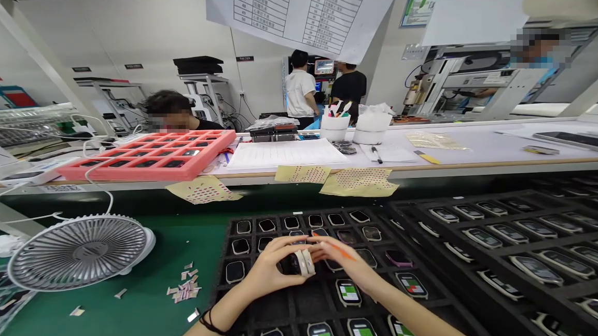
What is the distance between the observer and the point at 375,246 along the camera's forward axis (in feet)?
1.36

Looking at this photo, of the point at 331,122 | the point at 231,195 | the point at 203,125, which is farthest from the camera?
the point at 203,125

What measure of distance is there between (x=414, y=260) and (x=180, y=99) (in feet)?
4.24

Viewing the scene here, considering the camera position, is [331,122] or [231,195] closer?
[231,195]

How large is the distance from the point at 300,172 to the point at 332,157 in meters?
0.12

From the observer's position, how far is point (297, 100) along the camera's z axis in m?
1.99

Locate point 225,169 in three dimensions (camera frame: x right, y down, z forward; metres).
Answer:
(-0.178, 0.005, 0.382)

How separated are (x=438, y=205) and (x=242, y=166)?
0.54 m

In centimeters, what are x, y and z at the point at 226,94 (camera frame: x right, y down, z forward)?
(-123.4, -165.9, 273.3)

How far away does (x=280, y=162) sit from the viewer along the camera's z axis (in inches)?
16.44

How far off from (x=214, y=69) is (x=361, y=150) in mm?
2350

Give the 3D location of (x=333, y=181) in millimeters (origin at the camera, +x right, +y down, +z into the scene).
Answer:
(84, 43, 420)

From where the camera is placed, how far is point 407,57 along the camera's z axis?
2.55m

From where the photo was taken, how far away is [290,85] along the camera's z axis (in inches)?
76.83

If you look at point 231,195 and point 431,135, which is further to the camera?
point 431,135

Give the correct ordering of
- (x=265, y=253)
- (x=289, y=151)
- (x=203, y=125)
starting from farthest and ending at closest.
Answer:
(x=203, y=125) → (x=289, y=151) → (x=265, y=253)

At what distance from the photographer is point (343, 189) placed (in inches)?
17.56

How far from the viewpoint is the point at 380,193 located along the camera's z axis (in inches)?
18.19

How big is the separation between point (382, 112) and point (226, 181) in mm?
486

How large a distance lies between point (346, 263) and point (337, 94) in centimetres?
217.4

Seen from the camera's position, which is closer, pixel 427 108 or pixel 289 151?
pixel 289 151

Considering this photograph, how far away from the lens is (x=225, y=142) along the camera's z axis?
0.51 m

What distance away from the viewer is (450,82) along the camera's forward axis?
116.3 centimetres
